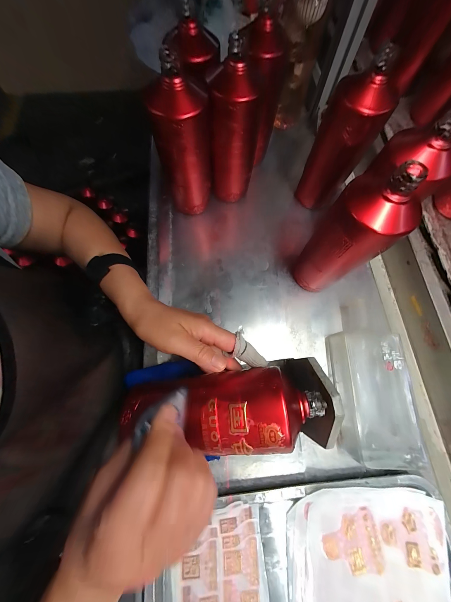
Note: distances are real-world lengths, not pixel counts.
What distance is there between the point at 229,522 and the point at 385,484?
21.2cm

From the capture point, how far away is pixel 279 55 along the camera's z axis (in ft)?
1.015

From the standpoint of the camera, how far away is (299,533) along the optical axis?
0.276 metres

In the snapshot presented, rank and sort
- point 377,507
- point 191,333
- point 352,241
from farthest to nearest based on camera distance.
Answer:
point 377,507
point 352,241
point 191,333

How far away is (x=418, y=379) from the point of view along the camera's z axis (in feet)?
1.202

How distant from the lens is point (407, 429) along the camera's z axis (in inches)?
10.65

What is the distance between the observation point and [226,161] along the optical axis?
1.191ft

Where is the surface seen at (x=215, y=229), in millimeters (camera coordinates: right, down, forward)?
(-20, -140, 410)

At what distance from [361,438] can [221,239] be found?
0.379 m

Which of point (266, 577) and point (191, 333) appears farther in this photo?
point (266, 577)

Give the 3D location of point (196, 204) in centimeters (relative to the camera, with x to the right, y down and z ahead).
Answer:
(-5.5, -18.0, 39.5)

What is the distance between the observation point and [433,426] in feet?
1.143

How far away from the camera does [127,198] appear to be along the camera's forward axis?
5.104 feet

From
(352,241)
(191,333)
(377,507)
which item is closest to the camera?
(191,333)

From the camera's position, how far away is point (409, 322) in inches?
14.71

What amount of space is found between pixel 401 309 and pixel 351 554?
1.195 feet

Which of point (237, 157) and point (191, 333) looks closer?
point (191, 333)

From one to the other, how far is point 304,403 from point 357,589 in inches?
10.22

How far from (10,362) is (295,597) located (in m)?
0.408

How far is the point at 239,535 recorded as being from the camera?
0.886ft

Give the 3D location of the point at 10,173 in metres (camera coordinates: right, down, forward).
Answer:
(-0.232, -0.138, 0.227)

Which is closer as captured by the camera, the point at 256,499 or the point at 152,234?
the point at 256,499

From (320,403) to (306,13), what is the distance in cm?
63.0
